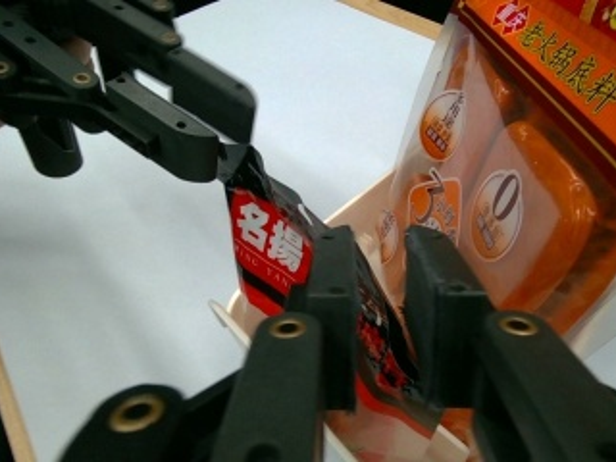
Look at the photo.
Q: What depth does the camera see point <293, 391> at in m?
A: 0.055 m or so.
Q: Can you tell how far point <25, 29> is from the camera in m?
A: It's 0.149 m away.
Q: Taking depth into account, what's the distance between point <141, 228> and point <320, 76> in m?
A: Looks like 0.254 m.
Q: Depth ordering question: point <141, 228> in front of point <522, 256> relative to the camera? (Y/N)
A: N
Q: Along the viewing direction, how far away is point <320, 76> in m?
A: The depth is 0.463 m.
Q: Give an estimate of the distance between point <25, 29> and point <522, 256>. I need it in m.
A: I get 0.185 m.
